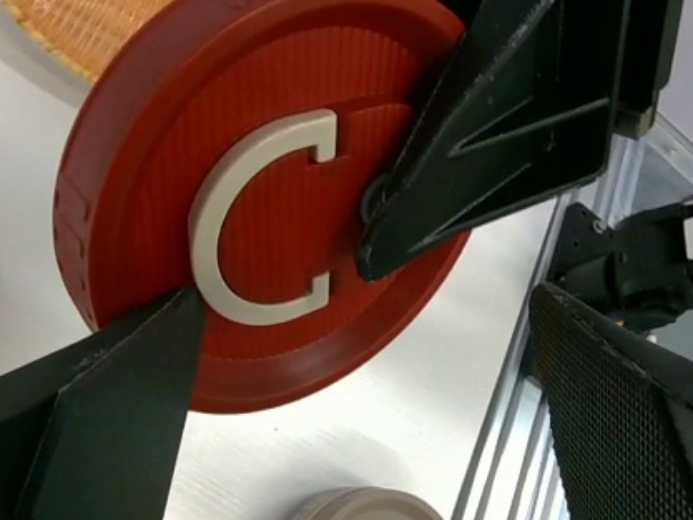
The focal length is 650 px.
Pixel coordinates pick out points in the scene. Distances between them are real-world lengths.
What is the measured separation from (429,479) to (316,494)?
9.5cm

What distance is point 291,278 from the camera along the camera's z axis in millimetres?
162

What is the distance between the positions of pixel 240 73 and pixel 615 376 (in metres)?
0.086

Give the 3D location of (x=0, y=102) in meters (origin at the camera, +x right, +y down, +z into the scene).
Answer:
(-0.223, -0.102, 0.413)

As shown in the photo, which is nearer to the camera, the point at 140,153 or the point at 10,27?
the point at 140,153

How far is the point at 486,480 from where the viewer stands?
523 millimetres

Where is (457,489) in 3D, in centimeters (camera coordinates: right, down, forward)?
(8.6, 17.5, 50.8)

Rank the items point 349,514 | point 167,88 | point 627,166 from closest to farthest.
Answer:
1. point 167,88
2. point 349,514
3. point 627,166

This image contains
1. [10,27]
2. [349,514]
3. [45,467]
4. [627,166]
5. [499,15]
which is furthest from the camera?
[627,166]

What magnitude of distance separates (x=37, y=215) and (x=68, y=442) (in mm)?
361

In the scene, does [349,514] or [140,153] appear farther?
[349,514]

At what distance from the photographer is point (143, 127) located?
114 mm

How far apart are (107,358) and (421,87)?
0.098 metres

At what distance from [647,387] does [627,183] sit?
27.15 inches

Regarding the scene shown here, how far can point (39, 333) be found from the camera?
0.393 m

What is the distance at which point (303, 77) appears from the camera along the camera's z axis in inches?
5.28

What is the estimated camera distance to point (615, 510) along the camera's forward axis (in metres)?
0.099

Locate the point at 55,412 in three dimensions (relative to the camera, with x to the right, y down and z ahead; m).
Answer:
(-0.037, 0.019, 0.084)

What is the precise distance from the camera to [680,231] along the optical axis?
486 mm

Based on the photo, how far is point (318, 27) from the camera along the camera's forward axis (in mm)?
128

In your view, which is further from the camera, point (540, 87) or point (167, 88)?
point (540, 87)

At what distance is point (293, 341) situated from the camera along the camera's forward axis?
181 mm
